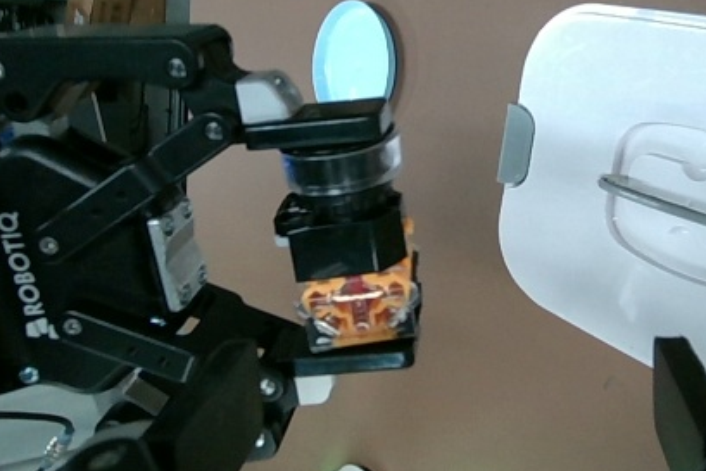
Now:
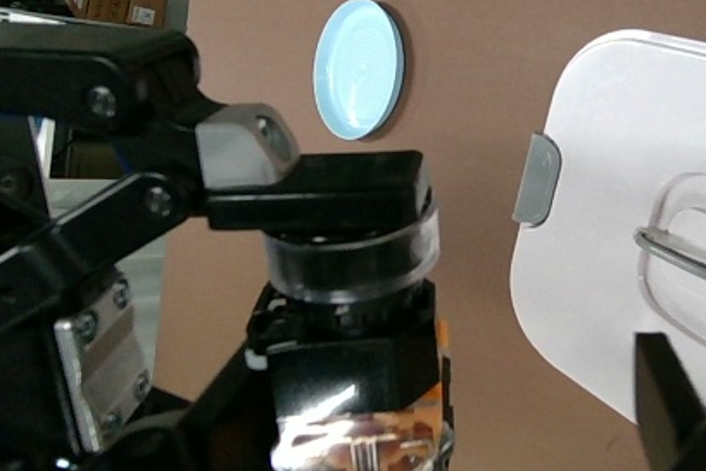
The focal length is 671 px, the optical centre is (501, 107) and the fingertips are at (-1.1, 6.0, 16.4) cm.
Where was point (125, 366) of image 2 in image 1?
[190, 259]
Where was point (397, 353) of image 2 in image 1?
[375, 232]
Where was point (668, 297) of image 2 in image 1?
[633, 233]
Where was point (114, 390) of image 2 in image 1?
[186, 273]
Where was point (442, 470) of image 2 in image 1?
[413, 318]
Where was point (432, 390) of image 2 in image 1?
[402, 261]
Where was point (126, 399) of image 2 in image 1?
[193, 281]
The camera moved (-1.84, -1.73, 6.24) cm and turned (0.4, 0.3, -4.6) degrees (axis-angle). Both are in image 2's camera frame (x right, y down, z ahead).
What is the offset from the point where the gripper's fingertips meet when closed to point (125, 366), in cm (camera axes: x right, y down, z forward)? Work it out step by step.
Same point in image 1: (190, 259)
Lens distortion: small
Without the rotation = (190, 259) rotated by (-0.4, -0.3, 4.6) degrees = (174, 239)
Parallax in y = 239 − 366 = -127 px
Pixels from centre = 239 − 107 = 132 px
Depth = (focal length × move down − pixels from centre × move ahead) ÷ parallax = (671 × (-1.73) − 132 × 6.24) ÷ (-127) = (-1160.83 − 823.68) ÷ (-127) = -1984.51 ÷ (-127) = 15.6 cm
Right of the camera ≈ -8.9 cm
Down from the camera ≈ 6.1 cm
From the fingertips = (right, down, depth) − fingertips = (-8.9, 6.1, 15.6) − (-1.1, 6.0, 16.4) = (-7.8, 0.1, -0.8) cm
Is that point where the fingertips would close? no
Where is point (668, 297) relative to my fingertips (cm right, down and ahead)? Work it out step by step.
Same point in image 1: (633, 233)
Lens distortion: small
Without the rotation = (633, 233) rotated by (-0.4, -0.3, 4.6) degrees = (619, 248)
Parallax in x = 619 − 668 = -49 px
Pixels from centre = 619 − 501 = 118 px
Depth = (focal length × move right − pixels from centre × move ahead) ÷ parallax = (671 × (-1.84) − 118 × 6.24) ÷ (-49) = (-1234.64 − 736.32) ÷ (-49) = -1970.96 ÷ (-49) = 40.2 cm
Right of the camera = (x − centre x) × depth ÷ focal length = (668 − 501) × 40.2 ÷ 671 = 10.0 cm
Down from the camera = (y − centre y) × depth ÷ focal length = (297 − 107) × 40.2 ÷ 671 = 11.4 cm
From the fingertips = (right, down, depth) − fingertips = (10.0, 11.4, 40.2) − (-1.1, 6.0, 16.4) = (11.1, 5.4, 23.8) cm
Is that point where the fingertips would close? no
